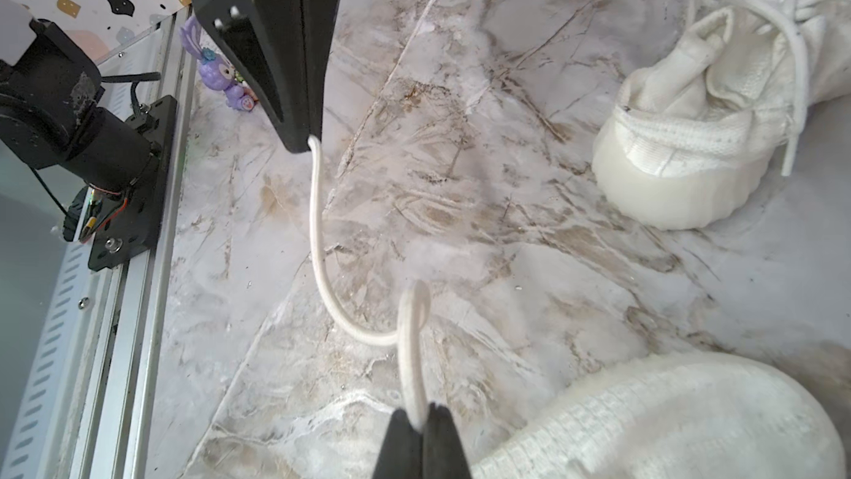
(1) Operator question: how far should I jog the arm left/right and up/down to center on the small purple toy (centimetres)?
Solution: 20.2 cm to the left, 0.8 cm up
(2) How far must I push the gripper forward so the fingertips line up with the small purple toy (centimetres)?
Solution: around 34.0 cm
